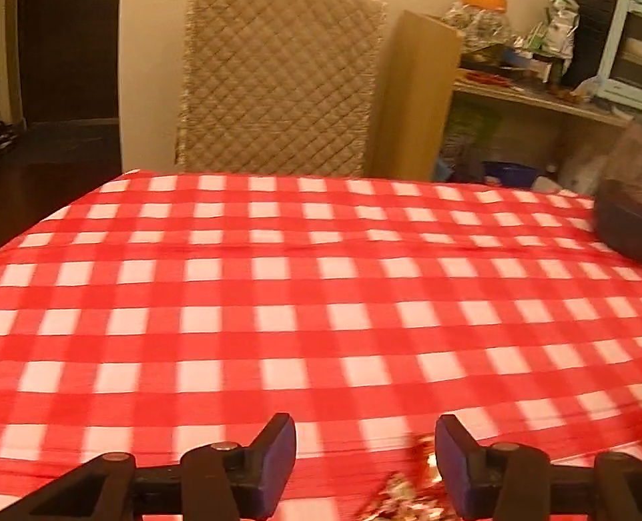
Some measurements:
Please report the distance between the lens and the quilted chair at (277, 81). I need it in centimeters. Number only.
103.5
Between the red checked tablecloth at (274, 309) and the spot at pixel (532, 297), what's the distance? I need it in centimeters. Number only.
22.7
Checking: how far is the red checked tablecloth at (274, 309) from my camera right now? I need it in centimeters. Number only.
36.7
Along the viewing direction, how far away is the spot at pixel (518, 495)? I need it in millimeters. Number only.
75
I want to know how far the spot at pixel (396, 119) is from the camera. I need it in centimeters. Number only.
121.9
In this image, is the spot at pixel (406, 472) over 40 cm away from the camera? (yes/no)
no
